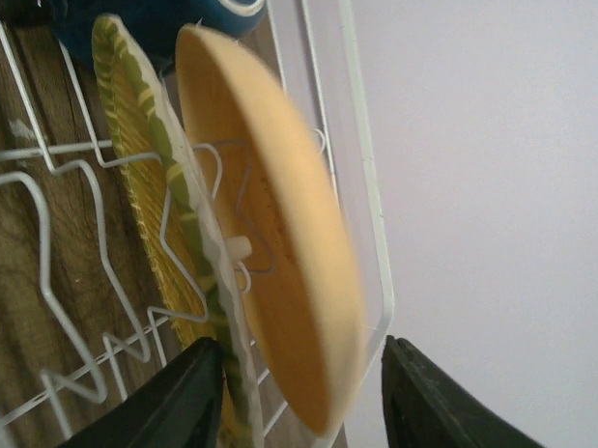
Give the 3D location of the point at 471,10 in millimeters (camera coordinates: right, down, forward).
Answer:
(152, -188, 328)

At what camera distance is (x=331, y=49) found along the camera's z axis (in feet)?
1.290

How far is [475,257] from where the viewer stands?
14.94 inches

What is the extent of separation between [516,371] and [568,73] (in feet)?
0.947

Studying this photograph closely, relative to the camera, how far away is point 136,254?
0.243m

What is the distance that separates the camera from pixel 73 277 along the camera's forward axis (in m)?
0.206

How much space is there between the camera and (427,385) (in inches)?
2.64

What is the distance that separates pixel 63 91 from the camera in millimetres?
207

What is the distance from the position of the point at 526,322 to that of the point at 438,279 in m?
0.092

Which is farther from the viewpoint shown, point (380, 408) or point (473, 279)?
point (380, 408)

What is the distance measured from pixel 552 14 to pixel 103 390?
0.424m

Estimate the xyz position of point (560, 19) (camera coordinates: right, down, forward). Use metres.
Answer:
(0.211, -0.165, 0.302)

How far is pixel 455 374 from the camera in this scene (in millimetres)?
422

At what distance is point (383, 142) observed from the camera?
0.393 m

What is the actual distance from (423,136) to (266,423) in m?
0.317

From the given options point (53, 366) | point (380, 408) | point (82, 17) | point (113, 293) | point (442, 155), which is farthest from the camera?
point (380, 408)

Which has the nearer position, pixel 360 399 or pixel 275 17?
pixel 275 17
